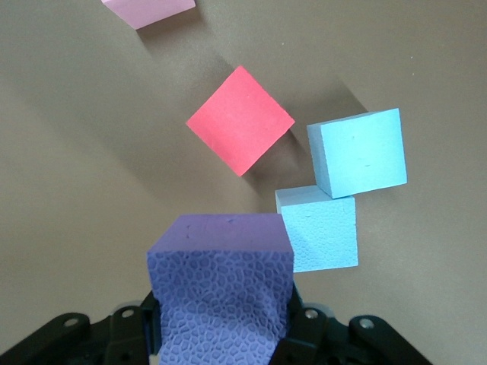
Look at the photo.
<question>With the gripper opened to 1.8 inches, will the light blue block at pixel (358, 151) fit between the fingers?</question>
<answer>no</answer>
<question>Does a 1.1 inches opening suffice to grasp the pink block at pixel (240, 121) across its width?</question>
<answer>no</answer>
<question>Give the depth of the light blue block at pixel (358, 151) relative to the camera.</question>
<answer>Approximately 9.0 inches.</answer>
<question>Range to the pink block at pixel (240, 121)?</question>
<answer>I'd say 9.0 inches.</answer>
